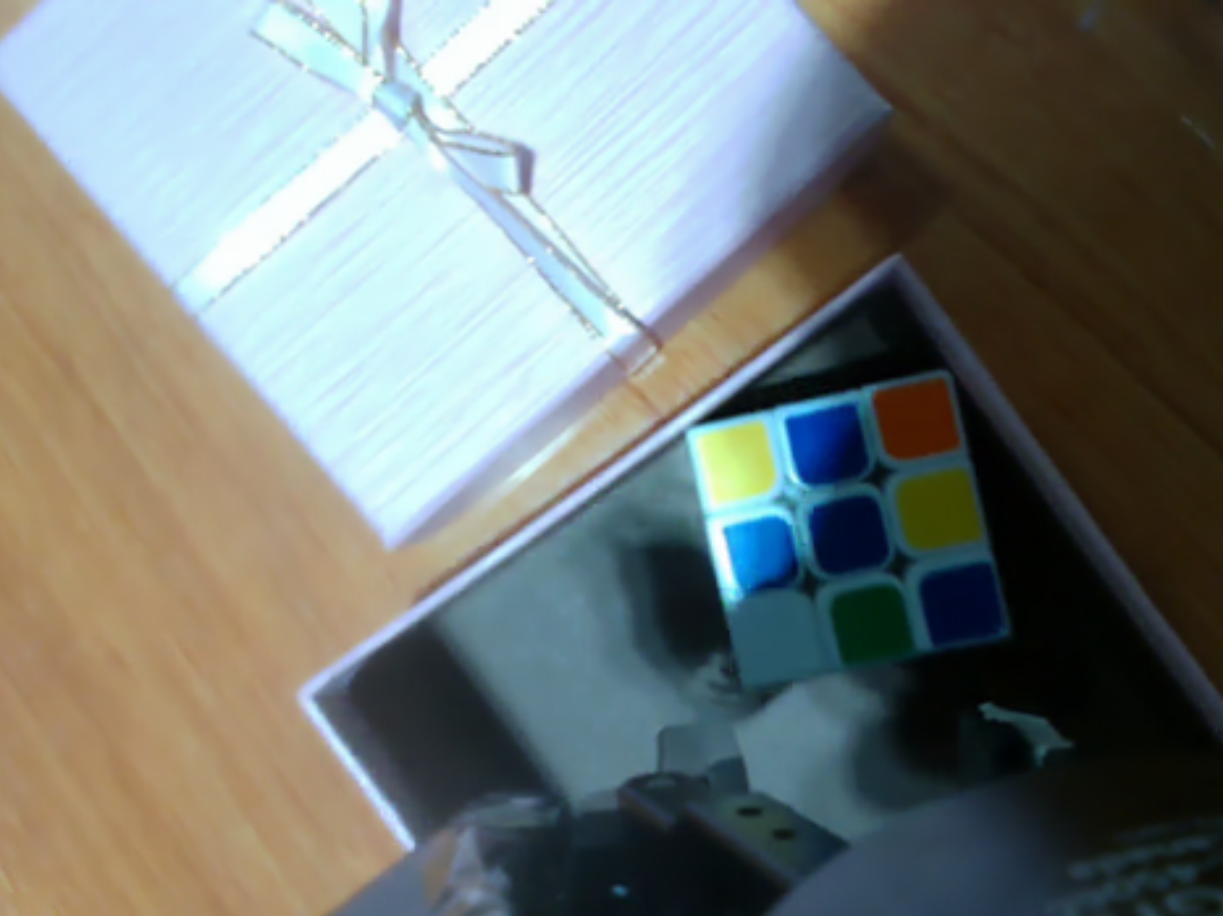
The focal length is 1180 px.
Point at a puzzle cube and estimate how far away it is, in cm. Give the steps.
Location: (849, 549)
Endpoints: (715, 563), (979, 503)
Size in pixels = √((979 - 715)² + (563 - 503)²) = 271 px
True size ≈ 5.4 cm
Distance = focal length × true size / size in pixels = 1180 × 5.4 / 271 = 23.5 cm
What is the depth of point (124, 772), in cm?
31.3
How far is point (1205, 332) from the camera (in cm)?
28.8
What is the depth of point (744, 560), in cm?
24.0
